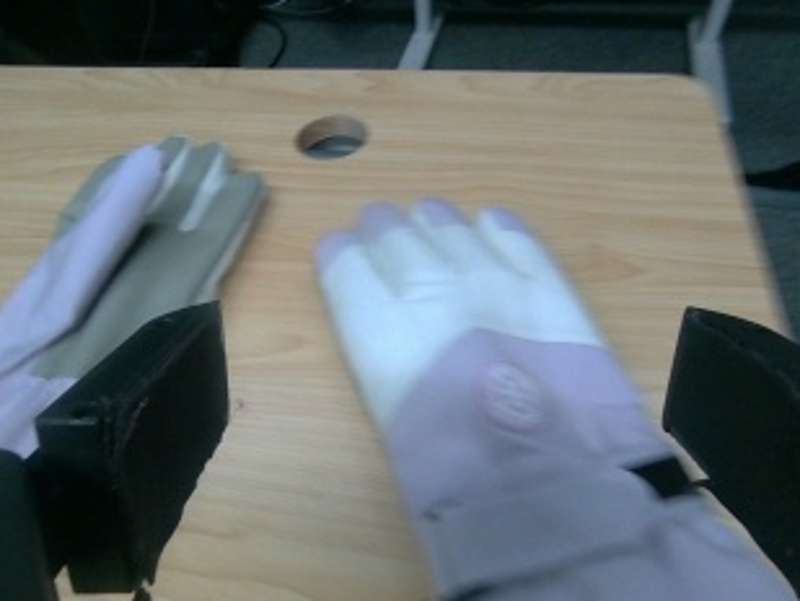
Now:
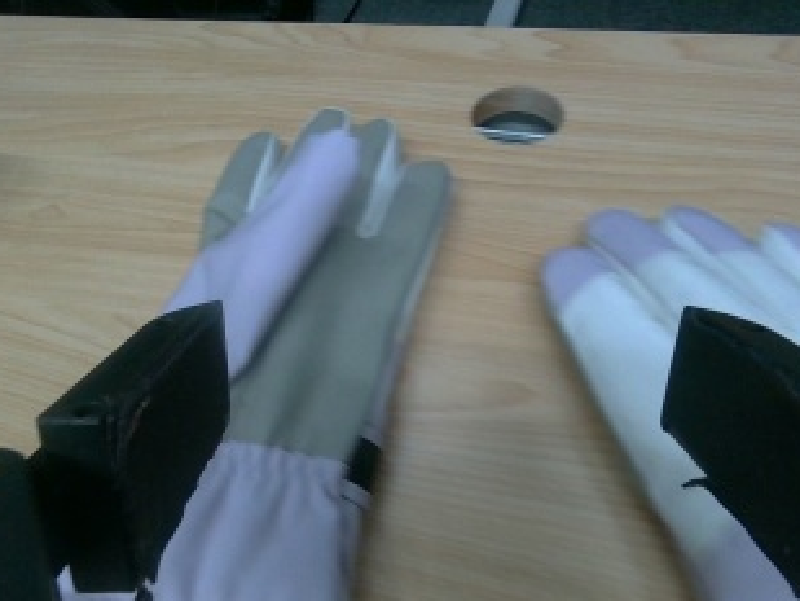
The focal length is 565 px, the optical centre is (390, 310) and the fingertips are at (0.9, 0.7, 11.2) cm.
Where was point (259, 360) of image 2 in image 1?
[82, 325]
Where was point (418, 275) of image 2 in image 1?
[223, 258]
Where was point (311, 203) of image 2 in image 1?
[122, 204]
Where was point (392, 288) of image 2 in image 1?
[198, 269]
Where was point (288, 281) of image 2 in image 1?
[104, 264]
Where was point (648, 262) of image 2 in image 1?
[384, 236]
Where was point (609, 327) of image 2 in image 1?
[350, 285]
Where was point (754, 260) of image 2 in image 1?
[462, 230]
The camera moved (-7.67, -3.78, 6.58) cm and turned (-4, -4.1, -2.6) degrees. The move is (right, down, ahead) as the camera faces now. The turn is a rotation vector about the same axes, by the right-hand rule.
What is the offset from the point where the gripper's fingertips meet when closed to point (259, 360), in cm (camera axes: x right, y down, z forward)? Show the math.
Match in image 1: (82, 325)
Lens distortion: small
Without the rotation = (82, 325) rotated by (4, 4.1, 2.6) degrees = (133, 273)
Parallax in x = 133 - 259 = -126 px
Pixels from centre = 133 - 390 = -257 px
Depth = (focal length × move right - pixels from centre × move ahead) / parallax = (565 × (-7.67) - (-257) × 6.58) / (-126) = (-4333.55 - (-1691.06)) / (-126) = -2642.49 / (-126) = 21.0 cm
Right of the camera = (x - centre x) × depth / focal length = (259 - 390) × 21.0 / 565 = -4.9 cm
Down from the camera = (y - centre y) × depth / focal length = (360 - 310) × 21.0 / 565 = 1.9 cm
Offset = (right, down, depth) - fingertips = (-4.9, 1.9, 21.0) - (0.9, 0.7, 11.2) = (-5.8, 1.2, 9.8) cm
Between the fingers? no
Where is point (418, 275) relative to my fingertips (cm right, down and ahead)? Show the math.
Match in image 1: (223, 258)
Lens distortion: small
Without the rotation = (223, 258) rotated by (4, 4.1, 2.6) degrees = (268, 213)
Parallax in x = 268 - 418 = -150 px
Pixels from centre = 268 - 390 = -122 px
Depth = (focal length × move right - pixels from centre × move ahead) / parallax = (565 × (-7.67) - (-122) × 6.58) / (-150) = (-4333.55 - (-802.76)) / (-150) = -3530.79 / (-150) = 23.5 cm
Right of the camera = (x - centre x) × depth / focal length = (418 - 390) × 23.5 / 565 = 1.2 cm
Down from the camera = (y - centre y) × depth / focal length = (275 - 310) × 23.5 / 565 = -1.5 cm
Offset = (right, down, depth) - fingertips = (1.2, -1.5, 23.5) - (0.9, 0.7, 11.2) = (0.3, -2.2, 12.3) cm
Between the fingers? no
